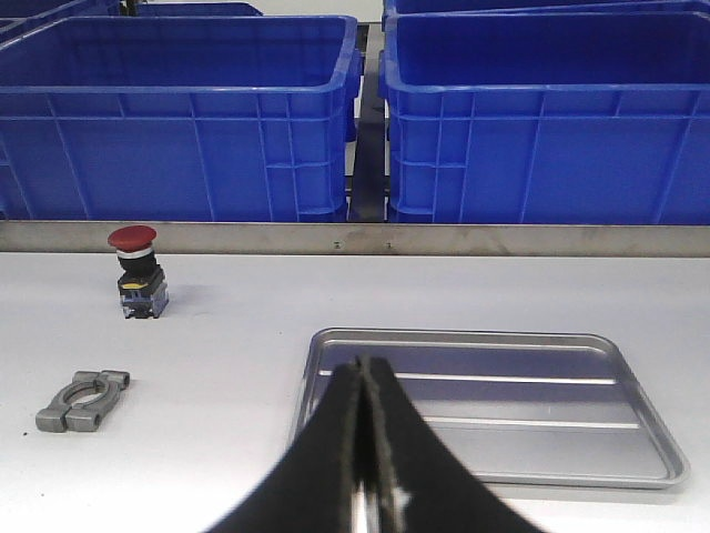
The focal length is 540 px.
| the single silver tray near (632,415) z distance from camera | 37 centimetres |
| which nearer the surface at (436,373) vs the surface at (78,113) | the surface at (436,373) |
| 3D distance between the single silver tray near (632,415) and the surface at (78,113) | 54 centimetres |
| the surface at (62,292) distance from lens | 53 centimetres |
